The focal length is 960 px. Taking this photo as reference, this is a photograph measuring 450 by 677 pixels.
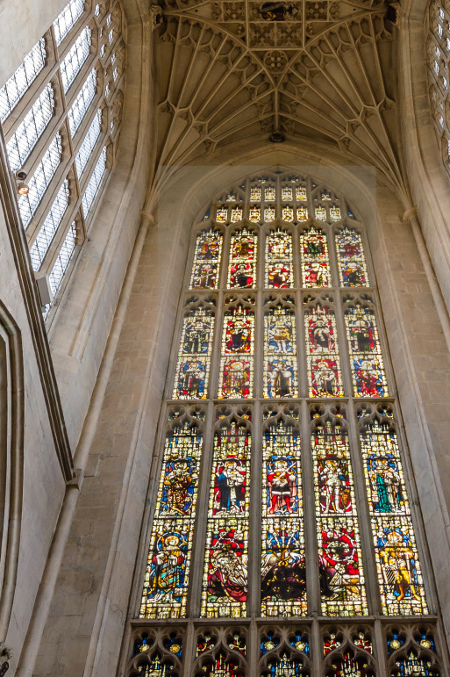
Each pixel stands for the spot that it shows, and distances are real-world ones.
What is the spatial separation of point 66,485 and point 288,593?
285cm

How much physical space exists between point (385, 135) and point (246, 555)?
956cm

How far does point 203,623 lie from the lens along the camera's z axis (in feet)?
34.9

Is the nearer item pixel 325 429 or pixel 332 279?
pixel 325 429

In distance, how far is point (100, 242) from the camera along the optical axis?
14.4 metres

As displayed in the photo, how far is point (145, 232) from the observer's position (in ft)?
54.2

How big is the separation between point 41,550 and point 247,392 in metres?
4.33

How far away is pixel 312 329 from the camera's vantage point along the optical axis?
49.4ft

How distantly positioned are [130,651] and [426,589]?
3.33 m

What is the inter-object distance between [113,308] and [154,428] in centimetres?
216

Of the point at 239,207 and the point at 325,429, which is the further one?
the point at 239,207

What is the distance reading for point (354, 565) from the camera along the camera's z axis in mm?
11319

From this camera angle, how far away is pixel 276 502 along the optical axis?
40.0 ft

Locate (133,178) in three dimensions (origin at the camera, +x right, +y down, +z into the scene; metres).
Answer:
(-1.56, -2.75, 16.37)

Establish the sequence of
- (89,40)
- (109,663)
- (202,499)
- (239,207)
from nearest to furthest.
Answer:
(109,663), (202,499), (89,40), (239,207)

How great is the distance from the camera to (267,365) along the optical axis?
14.4 m

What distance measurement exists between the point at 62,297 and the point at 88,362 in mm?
1025

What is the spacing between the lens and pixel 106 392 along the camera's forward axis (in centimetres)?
1308

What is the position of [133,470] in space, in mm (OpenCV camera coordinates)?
(-1112, 1600, 12037)

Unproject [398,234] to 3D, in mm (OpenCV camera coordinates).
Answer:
(2978, -1794, 16228)

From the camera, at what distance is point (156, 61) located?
62.2ft

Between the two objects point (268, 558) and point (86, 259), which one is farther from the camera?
point (86, 259)

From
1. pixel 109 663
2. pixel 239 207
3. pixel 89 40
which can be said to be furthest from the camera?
pixel 239 207
